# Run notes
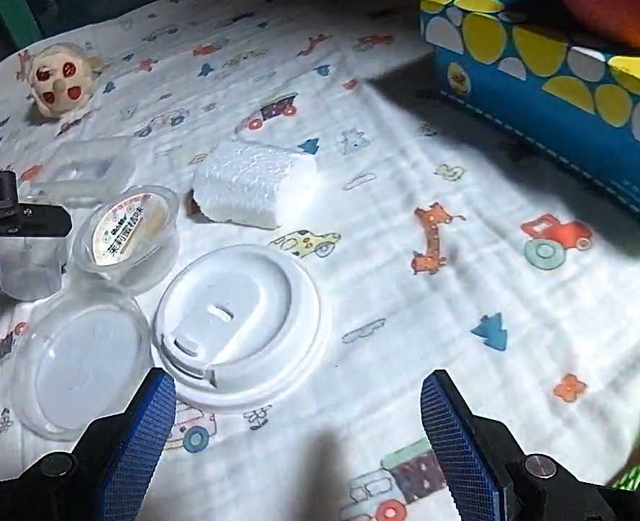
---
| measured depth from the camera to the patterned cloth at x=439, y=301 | 20.5 centimeters |
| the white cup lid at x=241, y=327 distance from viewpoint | 20.0 centimeters |
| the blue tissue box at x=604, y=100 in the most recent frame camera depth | 18.0 centimeters |
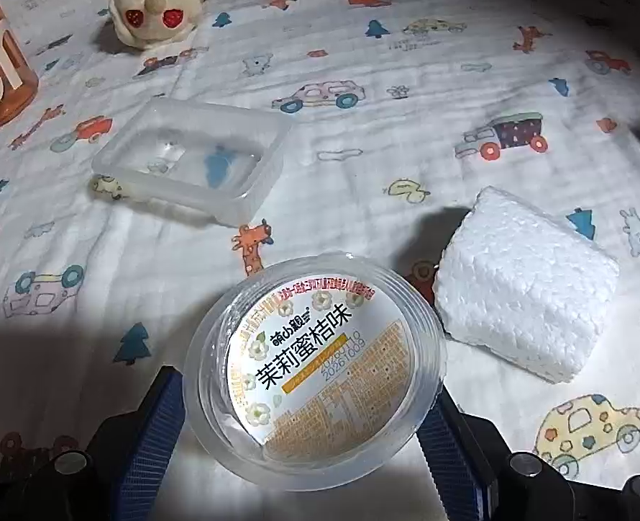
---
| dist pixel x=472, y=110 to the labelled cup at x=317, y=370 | 17.7 centimeters |
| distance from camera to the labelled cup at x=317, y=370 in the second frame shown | 12.5 centimeters |
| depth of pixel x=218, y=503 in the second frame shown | 12.6 centimeters |
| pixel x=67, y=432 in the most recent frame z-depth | 14.2 centimeters |
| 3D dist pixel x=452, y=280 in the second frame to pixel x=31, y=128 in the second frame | 31.5 centimeters |
